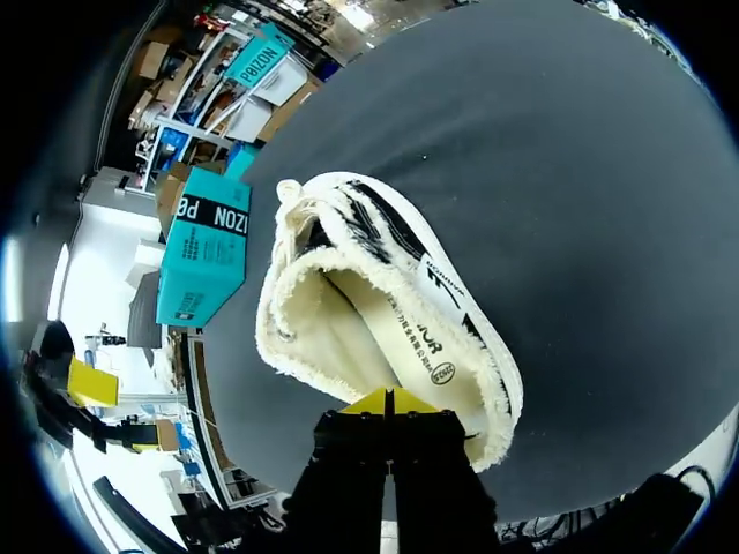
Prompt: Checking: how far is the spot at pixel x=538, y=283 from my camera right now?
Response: Roughly 13.4 cm from the viewpoint.

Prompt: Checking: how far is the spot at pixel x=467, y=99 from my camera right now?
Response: Roughly 17.2 cm from the viewpoint.

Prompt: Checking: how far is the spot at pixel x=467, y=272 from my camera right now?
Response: Roughly 16.3 cm from the viewpoint.

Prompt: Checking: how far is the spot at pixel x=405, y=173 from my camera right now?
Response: Roughly 20.3 cm from the viewpoint.

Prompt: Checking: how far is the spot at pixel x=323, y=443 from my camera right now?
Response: Roughly 6.7 cm from the viewpoint.

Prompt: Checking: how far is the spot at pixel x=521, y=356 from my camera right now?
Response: Roughly 13.5 cm from the viewpoint.

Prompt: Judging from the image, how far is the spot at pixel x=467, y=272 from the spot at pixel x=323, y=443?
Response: About 13.9 cm, straight-line.

